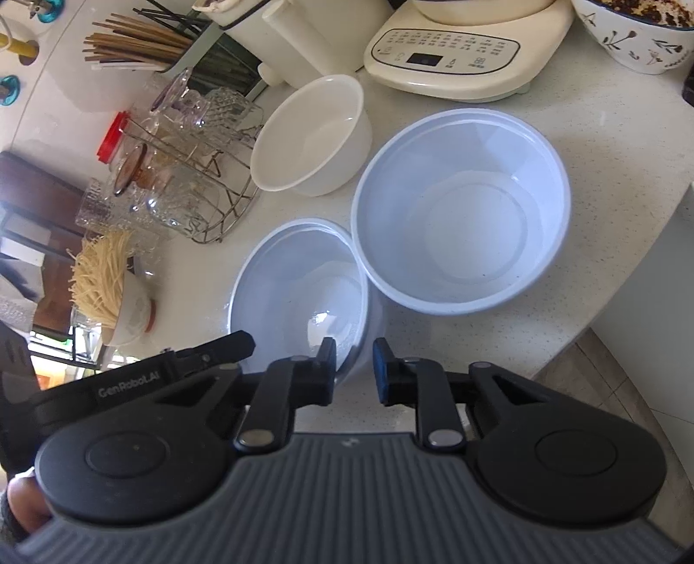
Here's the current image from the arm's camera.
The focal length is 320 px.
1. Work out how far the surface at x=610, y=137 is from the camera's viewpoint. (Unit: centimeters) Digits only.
14.6
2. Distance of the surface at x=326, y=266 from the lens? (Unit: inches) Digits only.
7.8
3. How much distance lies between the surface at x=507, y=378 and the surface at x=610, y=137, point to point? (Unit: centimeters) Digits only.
18.5
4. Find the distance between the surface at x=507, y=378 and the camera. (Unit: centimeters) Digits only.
7.7
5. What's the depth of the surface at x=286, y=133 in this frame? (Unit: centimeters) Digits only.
28.2
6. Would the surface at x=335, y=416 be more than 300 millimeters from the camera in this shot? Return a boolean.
False
